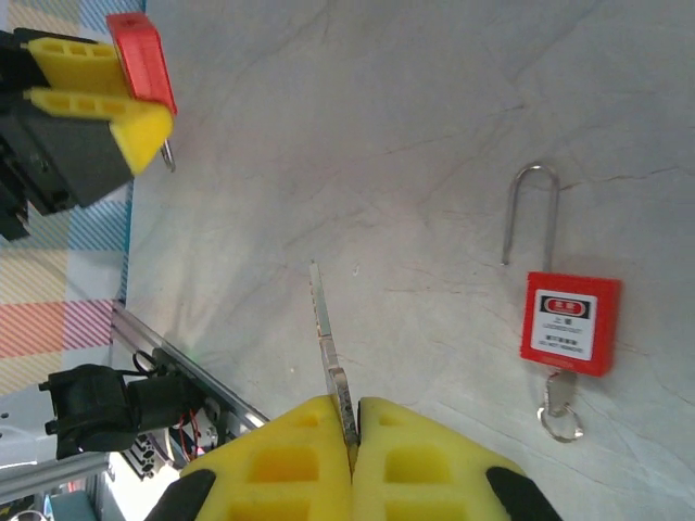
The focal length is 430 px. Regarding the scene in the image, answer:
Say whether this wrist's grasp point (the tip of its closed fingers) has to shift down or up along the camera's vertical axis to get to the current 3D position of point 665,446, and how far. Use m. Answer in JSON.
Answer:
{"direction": "down", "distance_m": 0.048}

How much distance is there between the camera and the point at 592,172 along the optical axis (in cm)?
21.2

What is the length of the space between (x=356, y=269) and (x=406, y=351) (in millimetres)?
73

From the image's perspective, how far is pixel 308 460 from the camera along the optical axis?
7.1 centimetres

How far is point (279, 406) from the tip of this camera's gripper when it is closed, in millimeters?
327

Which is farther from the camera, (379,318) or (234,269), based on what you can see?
(234,269)

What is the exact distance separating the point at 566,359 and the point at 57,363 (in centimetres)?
78.7

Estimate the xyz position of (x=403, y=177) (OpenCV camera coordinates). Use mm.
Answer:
(42, -59, 297)

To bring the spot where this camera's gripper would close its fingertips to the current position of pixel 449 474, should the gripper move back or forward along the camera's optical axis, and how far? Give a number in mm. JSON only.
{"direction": "back", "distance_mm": 28}

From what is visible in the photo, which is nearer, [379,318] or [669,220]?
[669,220]

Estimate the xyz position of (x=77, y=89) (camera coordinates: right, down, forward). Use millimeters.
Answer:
(-150, -97, 239)

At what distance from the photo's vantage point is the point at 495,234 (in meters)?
0.249

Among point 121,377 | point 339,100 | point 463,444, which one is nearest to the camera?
point 463,444

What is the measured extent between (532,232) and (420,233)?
7.4 centimetres

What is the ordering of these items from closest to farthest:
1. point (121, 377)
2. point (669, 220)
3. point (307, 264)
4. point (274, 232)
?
point (669, 220) < point (307, 264) < point (274, 232) < point (121, 377)

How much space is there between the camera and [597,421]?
210 mm

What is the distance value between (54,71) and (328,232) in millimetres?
205

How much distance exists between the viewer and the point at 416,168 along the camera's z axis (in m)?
0.289

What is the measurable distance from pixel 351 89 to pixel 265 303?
0.210 metres

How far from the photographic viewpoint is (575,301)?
0.653ft

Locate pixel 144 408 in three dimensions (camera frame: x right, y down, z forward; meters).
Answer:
(-0.220, 0.164, 0.473)

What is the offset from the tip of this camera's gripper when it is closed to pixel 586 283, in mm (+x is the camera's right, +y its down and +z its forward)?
(112, -25, 103)

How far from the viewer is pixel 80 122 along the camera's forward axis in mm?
200

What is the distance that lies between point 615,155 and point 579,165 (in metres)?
0.016

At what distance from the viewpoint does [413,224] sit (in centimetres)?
29.1

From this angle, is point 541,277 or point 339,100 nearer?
point 541,277

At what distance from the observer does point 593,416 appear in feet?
0.693
